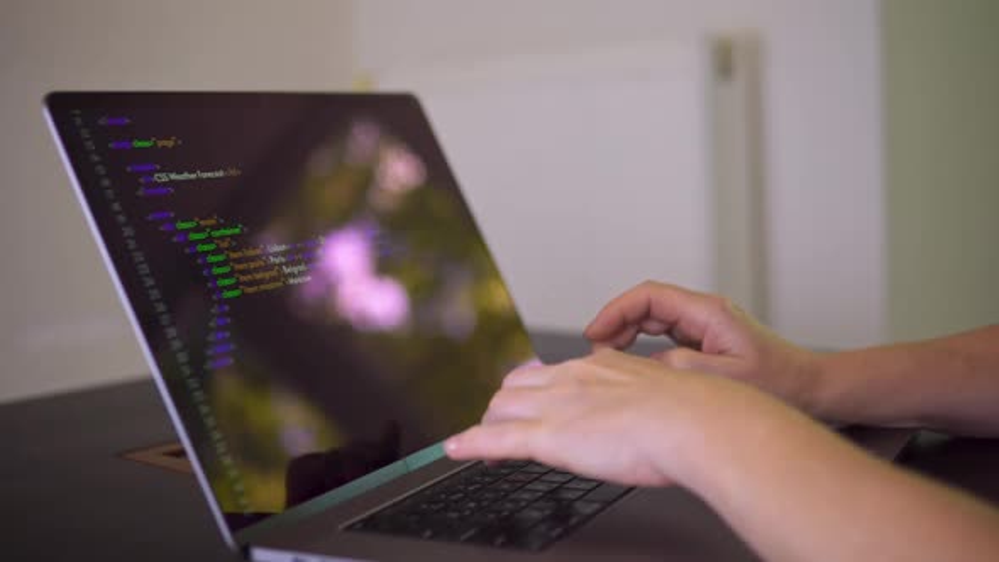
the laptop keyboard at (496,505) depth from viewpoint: 77.3cm
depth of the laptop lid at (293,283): 83.9cm
